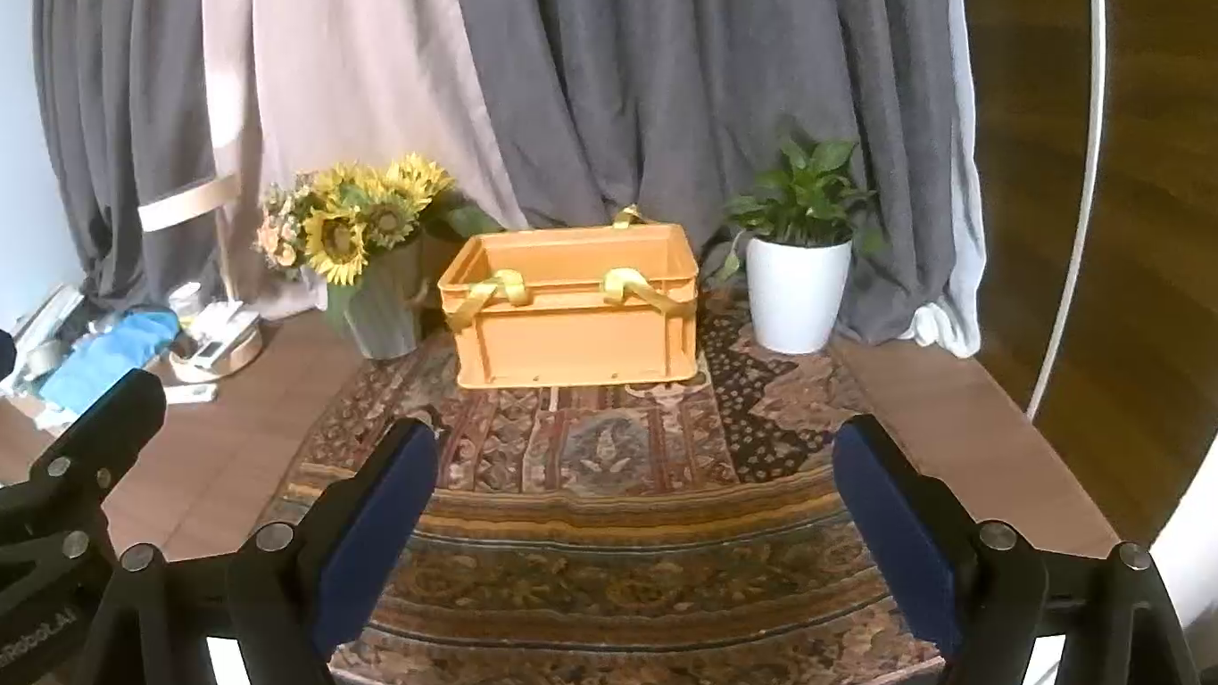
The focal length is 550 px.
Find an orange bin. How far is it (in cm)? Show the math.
Position in the image: (544, 308)
Edges: (445, 312), (695, 301)
Size in pixels = sqrt((695 - 445)**2 + (312 - 301)**2) = 250 px
Actual size ~ 28.2 cm
Depth = focal length * actual size / size in pixels = 550 * 28.2 / 250 = 62.0 cm
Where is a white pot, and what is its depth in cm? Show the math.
Position in the image: (797, 284)
Edges: (749, 294), (842, 299)
Size in pixels = sqrt((842 - 749)**2 + (299 - 294)**2) = 93 px
Actual size ~ 12.2 cm
Depth = focal length * actual size / size in pixels = 550 * 12.2 / 93 = 72.2 cm
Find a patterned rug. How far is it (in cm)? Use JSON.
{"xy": [628, 565], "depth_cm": 40.1}
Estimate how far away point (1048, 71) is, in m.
0.449
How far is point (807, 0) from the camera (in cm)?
61.5
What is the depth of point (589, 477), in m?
0.504
